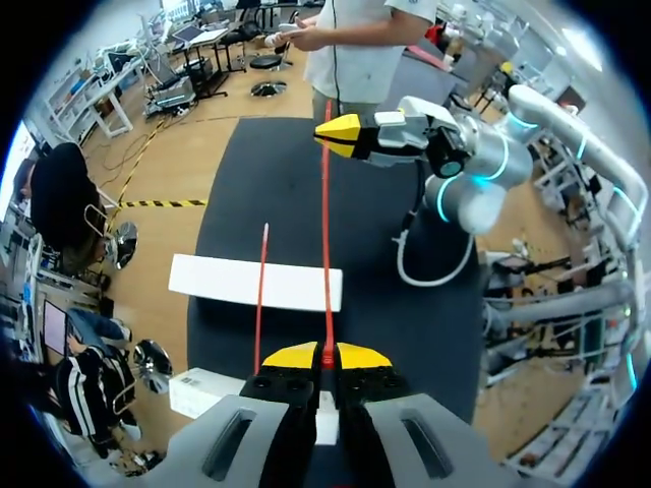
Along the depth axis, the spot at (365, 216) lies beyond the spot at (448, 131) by 0.26 m.
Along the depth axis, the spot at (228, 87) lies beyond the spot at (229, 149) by 1.15 m.
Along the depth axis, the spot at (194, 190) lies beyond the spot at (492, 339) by 0.31 m.
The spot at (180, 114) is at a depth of 1.46 m.
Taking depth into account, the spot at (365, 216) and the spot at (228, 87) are 2.38 m apart.
